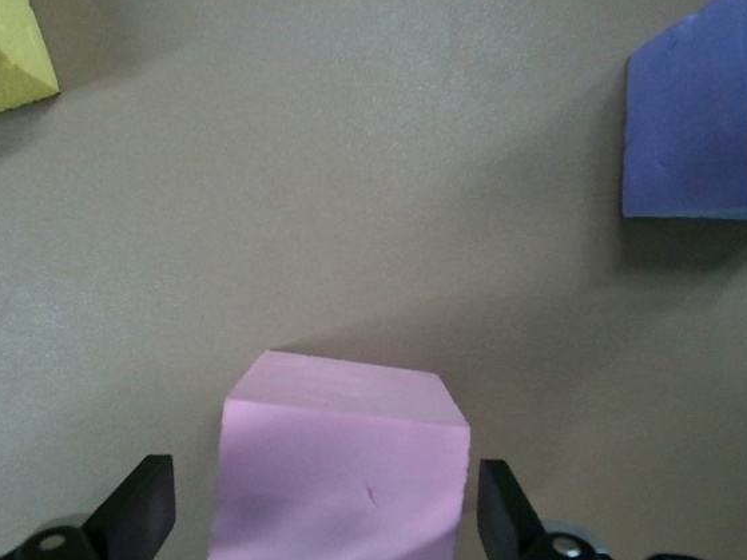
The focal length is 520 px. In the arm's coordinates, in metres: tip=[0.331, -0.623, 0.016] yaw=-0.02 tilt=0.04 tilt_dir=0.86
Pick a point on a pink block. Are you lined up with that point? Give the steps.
Pink block: pixel (338, 492)
Where the gripper would land: (327, 484)
Gap right in the picture ≈ 0.005 m
Gap up in the picture ≈ 0.015 m
Picture right, in the arm's axes = (cos(yaw), sin(yaw)) = (cos(-0.02), sin(-0.02)) = (1.000, -0.020)
Picture up, in the arm's axes = (-sin(yaw), cos(yaw)) = (0.020, 1.000)
Move = gap right × picture right + gap up × picture up = 0.005 × (1.000, -0.020) + 0.015 × (0.020, 1.000) = (0.005, 0.015) m
Goal = tip + move = (0.331, -0.623) + (0.005, 0.015) = (0.336, -0.608) m
Distance to move = √(0.005² + 0.015²) = 0.016 m
Lined up (within 0.02 m)? 0.016 < 0.02, so yes
